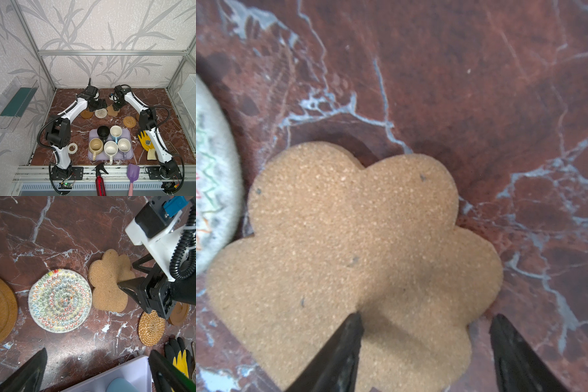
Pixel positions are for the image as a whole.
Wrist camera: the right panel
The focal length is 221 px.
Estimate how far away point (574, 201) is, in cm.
8.8
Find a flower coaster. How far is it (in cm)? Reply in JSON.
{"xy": [356, 237], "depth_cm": 8.8}
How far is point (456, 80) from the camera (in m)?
0.082
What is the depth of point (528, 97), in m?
0.082
